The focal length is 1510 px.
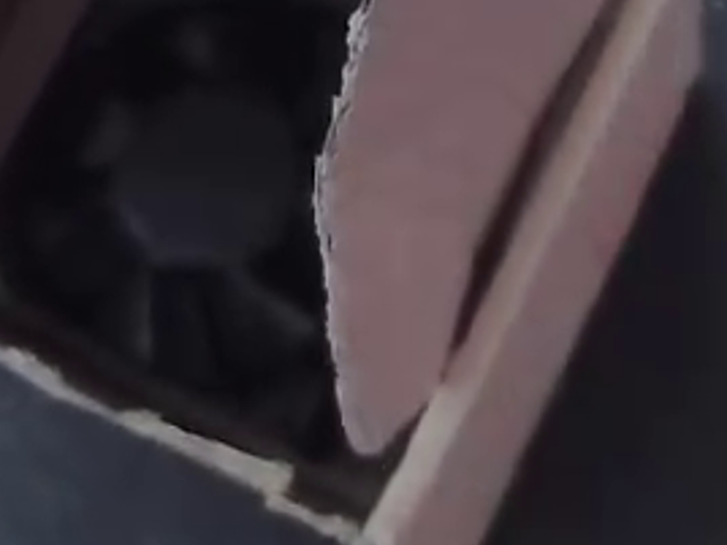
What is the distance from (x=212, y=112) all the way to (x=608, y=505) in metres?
0.12

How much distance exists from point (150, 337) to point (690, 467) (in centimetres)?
12.1

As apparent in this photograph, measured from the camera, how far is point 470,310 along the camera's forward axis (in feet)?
0.81

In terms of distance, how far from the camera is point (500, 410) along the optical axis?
276mm

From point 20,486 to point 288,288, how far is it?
0.09 meters

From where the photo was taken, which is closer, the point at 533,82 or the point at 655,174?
the point at 533,82

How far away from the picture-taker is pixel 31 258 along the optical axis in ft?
1.10

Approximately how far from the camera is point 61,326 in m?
0.33

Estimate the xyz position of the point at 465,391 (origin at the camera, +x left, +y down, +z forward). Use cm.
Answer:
(-1.7, 2.0, 24.5)

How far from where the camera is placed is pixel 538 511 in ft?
1.06

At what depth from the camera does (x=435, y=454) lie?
244mm

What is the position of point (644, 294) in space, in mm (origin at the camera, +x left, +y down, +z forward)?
(-62, 5, 329)

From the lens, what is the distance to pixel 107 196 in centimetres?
33.0

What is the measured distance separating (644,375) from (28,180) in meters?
0.15

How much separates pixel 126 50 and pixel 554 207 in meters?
0.13

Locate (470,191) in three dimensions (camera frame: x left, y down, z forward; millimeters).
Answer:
(-17, -13, 233)

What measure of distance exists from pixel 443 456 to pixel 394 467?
0.07 m

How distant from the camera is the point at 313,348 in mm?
320

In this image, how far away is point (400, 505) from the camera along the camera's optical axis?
0.24 meters

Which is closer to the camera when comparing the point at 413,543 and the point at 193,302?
the point at 413,543
